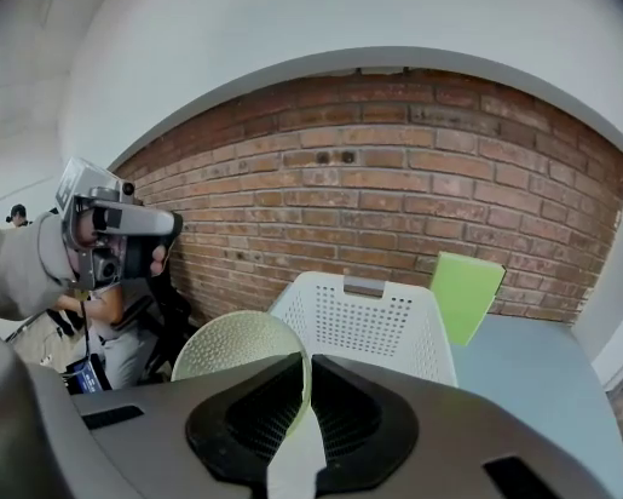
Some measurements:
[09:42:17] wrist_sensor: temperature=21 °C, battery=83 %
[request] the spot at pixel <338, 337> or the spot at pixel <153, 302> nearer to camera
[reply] The nearer one is the spot at pixel <338, 337>.
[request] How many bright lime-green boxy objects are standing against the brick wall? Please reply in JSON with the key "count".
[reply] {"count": 1}
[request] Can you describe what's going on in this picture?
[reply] A gripper with black fingers is holding a pale, dimpled item with a light-coloured handle, in front of a white perforated basket. A bright green boxy object stands on a pale blue surface next to the basket, with a brick wall behind. On the left, someone's hand is holding another device, and other people can be partly seen beyond it.
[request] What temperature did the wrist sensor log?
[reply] 21 °C
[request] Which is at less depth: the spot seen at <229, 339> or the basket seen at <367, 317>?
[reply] The spot seen at <229, 339> is nearer.
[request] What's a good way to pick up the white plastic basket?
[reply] Grip it by the rim or the handle slot, and keep it level so that anything inside stays put.
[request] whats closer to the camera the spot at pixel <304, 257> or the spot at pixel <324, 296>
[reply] Pretty sure it's the spot at pixel <324, 296>.
